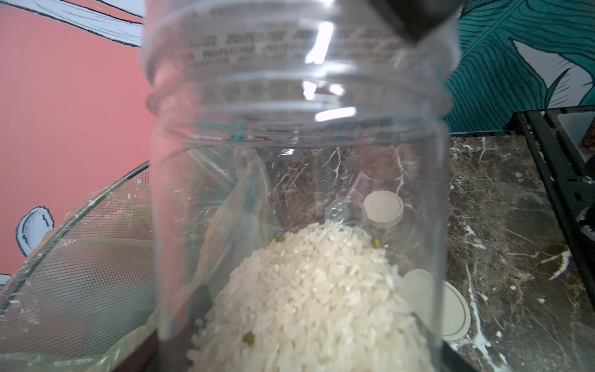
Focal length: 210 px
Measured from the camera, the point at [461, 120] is 0.559 meters away.
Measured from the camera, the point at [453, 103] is 0.540 meters away.
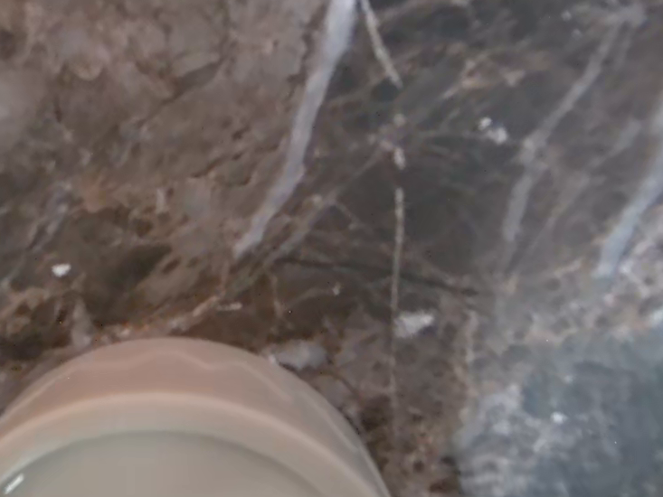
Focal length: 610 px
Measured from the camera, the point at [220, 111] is 0.093 meters away.
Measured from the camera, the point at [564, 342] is 0.110 meters away.
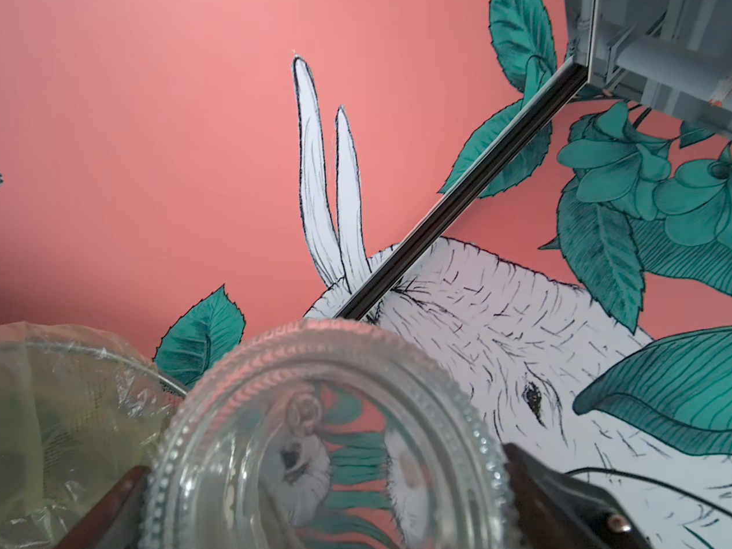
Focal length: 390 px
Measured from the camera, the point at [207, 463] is 0.078 meters away.
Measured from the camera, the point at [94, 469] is 0.276 meters away.
